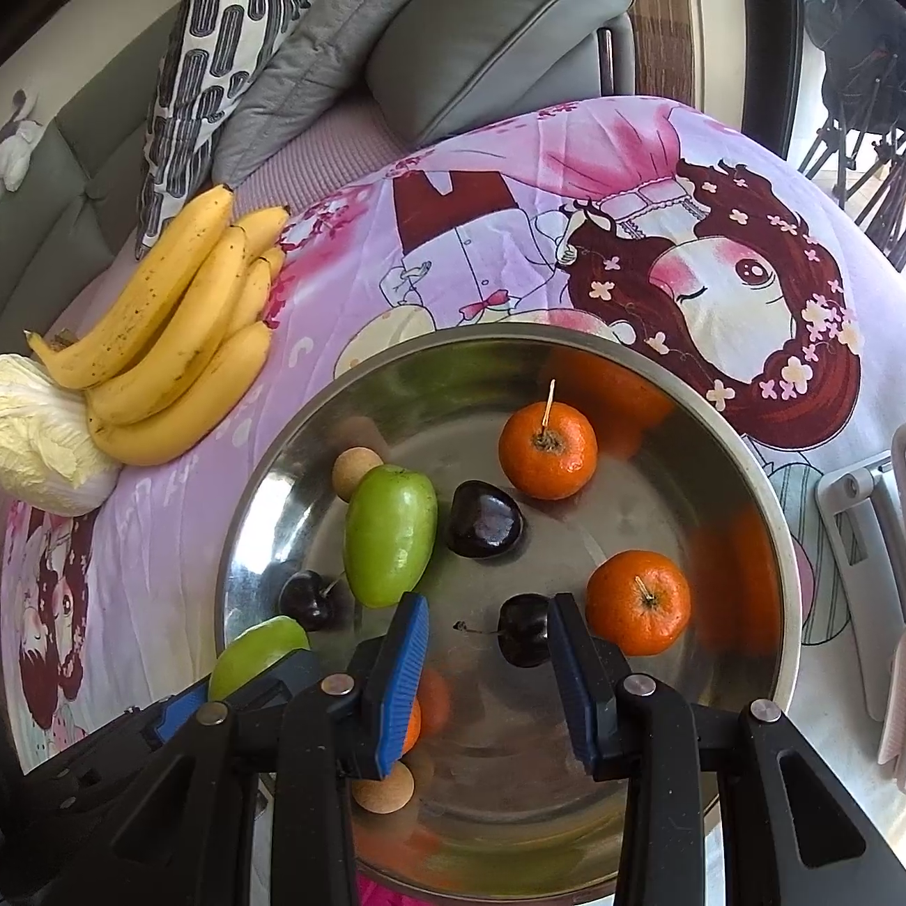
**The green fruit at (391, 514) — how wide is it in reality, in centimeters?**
3.5 centimetres

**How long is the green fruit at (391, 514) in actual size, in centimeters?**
5.5 centimetres

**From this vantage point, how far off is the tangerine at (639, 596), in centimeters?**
12.9 centimetres

